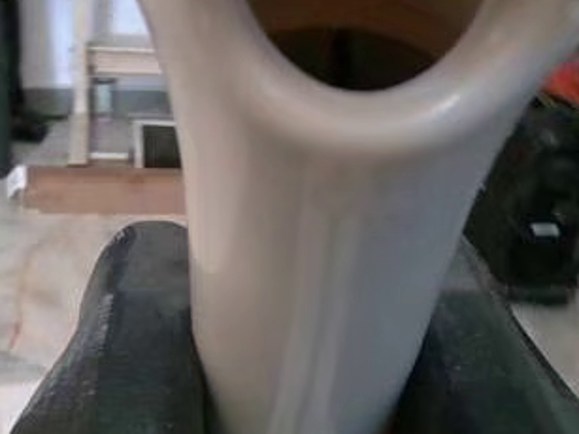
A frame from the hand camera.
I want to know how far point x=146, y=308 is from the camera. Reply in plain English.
It's about 0.072 meters away.

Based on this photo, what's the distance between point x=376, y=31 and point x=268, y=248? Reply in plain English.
Close to 0.021 meters.

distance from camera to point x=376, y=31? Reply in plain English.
The camera is 0.065 meters from point x=376, y=31.

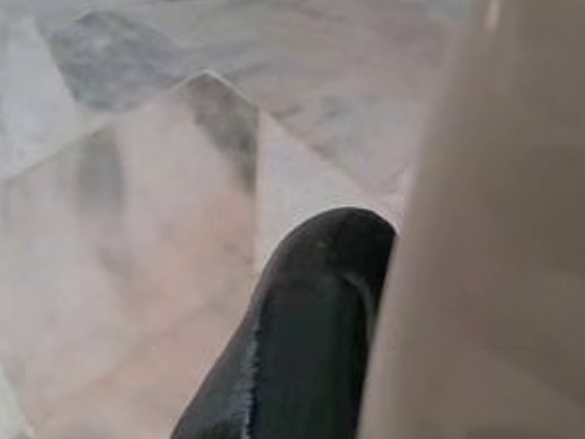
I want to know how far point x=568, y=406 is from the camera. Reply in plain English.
It's about 0.071 meters away.

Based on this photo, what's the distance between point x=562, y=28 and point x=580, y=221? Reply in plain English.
Close to 0.016 meters.

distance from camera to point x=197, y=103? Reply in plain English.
The camera is 1.042 meters from point x=197, y=103.

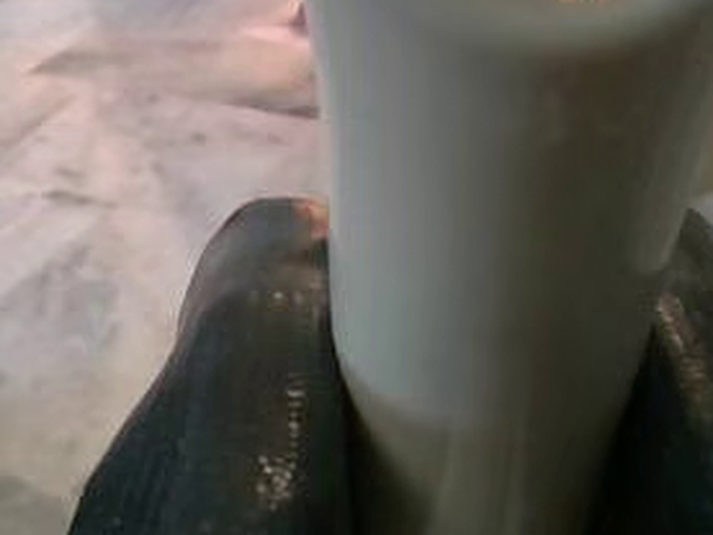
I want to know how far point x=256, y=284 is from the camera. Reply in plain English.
It's about 0.073 meters away.

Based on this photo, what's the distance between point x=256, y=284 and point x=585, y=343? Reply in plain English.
Close to 0.023 meters.

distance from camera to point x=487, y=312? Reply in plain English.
The camera is 0.060 meters from point x=487, y=312.

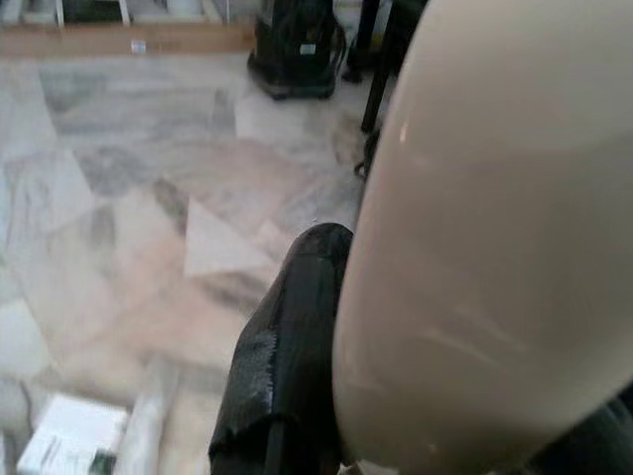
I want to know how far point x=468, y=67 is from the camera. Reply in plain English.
It's about 0.051 meters away.

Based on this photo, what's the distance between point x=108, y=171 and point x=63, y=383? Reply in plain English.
Close to 0.554 meters.

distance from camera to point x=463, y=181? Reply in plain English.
The camera is 0.053 meters from point x=463, y=181.

